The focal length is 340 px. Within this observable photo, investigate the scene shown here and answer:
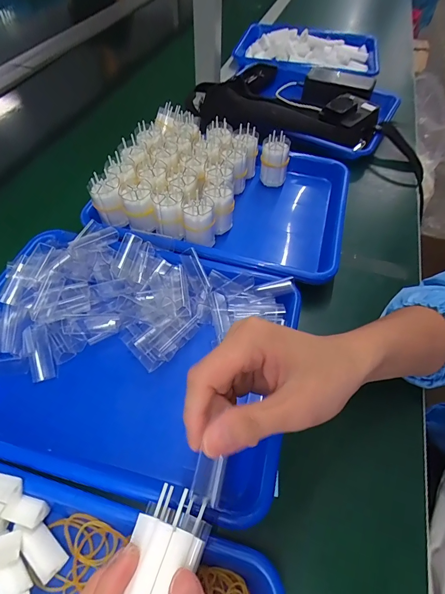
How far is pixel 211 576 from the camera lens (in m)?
0.24

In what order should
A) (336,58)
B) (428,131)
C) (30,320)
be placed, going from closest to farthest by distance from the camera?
(30,320) < (336,58) < (428,131)

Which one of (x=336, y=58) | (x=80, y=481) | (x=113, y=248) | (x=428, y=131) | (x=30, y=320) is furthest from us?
(x=428, y=131)

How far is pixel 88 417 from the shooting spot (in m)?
0.33

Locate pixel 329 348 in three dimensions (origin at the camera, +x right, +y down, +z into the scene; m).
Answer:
(0.074, 0.035, 0.233)

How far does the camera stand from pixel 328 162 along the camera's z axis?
52.0 centimetres

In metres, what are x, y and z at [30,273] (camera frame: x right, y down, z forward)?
(-0.215, -0.026, 0.376)

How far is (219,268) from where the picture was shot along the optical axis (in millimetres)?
393

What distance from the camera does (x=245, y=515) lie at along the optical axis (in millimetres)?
256

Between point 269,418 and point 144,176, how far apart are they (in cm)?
34.6

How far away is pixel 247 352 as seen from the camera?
202mm

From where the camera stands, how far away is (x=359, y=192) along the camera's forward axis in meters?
0.56

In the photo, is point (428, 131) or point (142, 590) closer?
point (142, 590)

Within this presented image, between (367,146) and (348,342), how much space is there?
45.3 centimetres

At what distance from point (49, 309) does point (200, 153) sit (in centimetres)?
27.6

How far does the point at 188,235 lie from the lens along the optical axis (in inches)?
16.93

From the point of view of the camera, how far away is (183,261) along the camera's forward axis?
0.39 metres

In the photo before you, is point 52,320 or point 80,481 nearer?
point 80,481

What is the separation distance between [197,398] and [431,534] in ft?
1.24

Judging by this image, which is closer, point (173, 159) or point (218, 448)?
point (218, 448)

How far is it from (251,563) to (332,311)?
0.883ft

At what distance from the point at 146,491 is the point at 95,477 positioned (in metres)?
0.04

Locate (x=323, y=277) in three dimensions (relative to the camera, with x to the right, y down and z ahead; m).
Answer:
(0.115, -0.023, 0.383)
